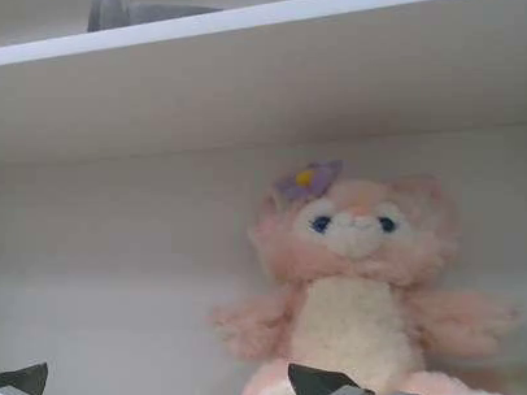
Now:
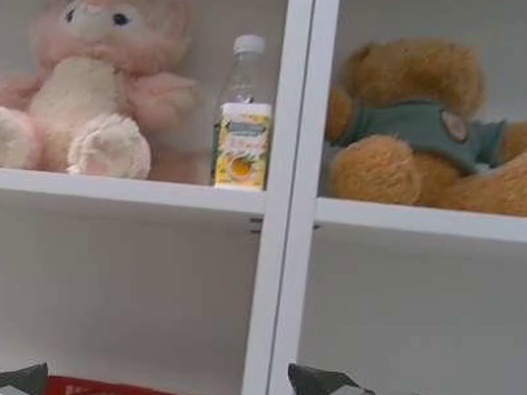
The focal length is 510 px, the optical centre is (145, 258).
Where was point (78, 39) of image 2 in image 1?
[342, 256]
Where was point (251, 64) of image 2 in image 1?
out of view
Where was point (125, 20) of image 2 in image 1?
[392, 224]
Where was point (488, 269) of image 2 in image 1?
out of view
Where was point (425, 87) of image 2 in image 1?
out of view
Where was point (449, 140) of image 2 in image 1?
out of view
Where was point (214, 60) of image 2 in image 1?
[473, 243]
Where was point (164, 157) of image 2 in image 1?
hidden
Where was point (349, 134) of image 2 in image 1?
out of view
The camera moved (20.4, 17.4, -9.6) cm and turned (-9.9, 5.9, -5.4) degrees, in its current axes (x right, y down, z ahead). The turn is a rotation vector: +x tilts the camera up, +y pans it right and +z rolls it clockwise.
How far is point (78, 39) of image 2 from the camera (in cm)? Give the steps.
Match in image 1: (342, 256)
Lens distortion: small
Corrected for the turn = (342, 256) rotated by (9.9, -5.9, 5.4) degrees = (289, 184)
Shift in x = 289 - 78 = 211 px
Pixels from centre = 289 - 145 = 144 px
Depth = (focal length · move right - pixels from centre · move ahead) / shift = (510 · 20.4 - 144 · (-9.6)) / 211 = (10404 - (-1382.4)) / 211 = 11786.4 / 211 = 55.9 cm
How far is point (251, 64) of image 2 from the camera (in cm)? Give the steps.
Match in image 1: out of view, so can't triangulate
Depth ≈ 53.0 cm
